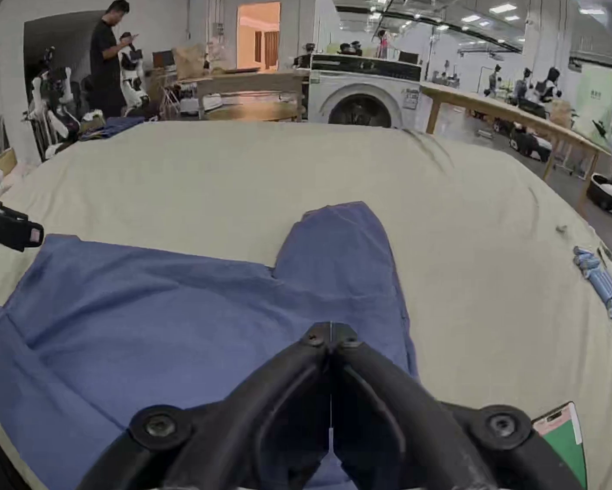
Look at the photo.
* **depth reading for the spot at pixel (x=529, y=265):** 28.4 centimetres
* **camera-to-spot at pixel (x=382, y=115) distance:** 116.1 centimetres
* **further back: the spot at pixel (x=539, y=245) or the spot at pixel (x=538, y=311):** the spot at pixel (x=539, y=245)
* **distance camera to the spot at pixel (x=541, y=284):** 25.5 centimetres
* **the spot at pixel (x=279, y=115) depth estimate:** 149.3 centimetres
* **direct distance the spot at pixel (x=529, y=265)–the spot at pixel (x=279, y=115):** 160.7 centimetres
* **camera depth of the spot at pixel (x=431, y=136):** 74.5 centimetres
